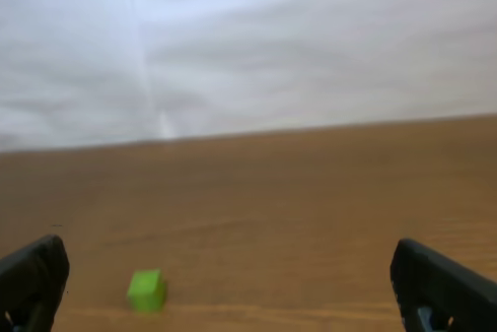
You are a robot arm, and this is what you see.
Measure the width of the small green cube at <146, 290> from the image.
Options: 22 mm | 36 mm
36 mm

